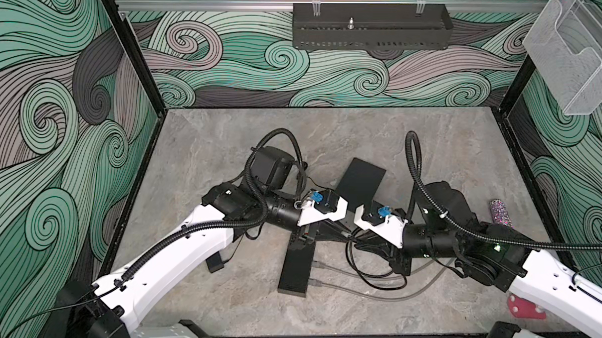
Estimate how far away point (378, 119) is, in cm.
122.7
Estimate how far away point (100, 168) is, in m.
0.95
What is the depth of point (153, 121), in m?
1.26
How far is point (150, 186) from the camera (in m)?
1.04
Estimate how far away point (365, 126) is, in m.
1.21
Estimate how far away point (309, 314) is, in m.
0.82
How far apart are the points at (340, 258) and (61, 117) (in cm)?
72.3
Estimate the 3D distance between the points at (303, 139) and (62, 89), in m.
0.65
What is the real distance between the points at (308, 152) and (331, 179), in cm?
12.6
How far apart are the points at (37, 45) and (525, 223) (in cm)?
122.8
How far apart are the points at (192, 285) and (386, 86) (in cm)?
83.7
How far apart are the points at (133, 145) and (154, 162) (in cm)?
9.0
